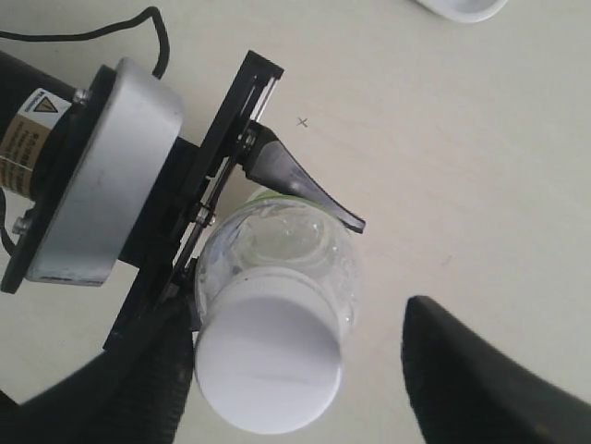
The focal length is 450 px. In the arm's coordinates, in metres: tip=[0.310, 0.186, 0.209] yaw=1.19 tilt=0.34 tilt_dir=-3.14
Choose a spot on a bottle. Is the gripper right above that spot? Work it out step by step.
Bottle: at (278, 277)
Spot straight below the gripper: (299, 332)
Error right in the picture ≈ -0.007 m
Error up in the picture ≈ 0.013 m
Picture right, in the arm's axes = (cos(yaw), sin(yaw)) = (cos(1.19), sin(1.19)) = (0.372, 0.928)
Picture up, in the arm's axes = (-sin(yaw), cos(yaw)) = (-0.928, 0.372)
Move = error right × picture right + error up × picture up = -0.007 × (0.372, 0.928) + 0.013 × (-0.928, 0.372) = (-0.015, -0.002) m
New position = tip + move = (0.310, 0.186) + (-0.015, -0.002) = (0.295, 0.184) m
Distance to move = √((-0.015)² + (-0.002)²) = 0.015 m
Lined up (within 0.02 m)? 0.015 < 0.02, so yes
